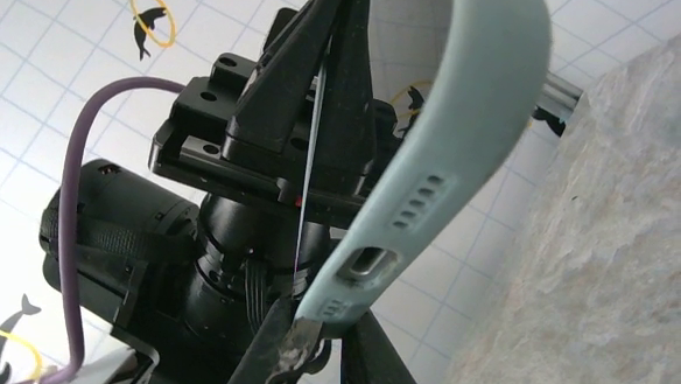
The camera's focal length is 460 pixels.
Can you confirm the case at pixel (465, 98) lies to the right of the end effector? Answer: yep
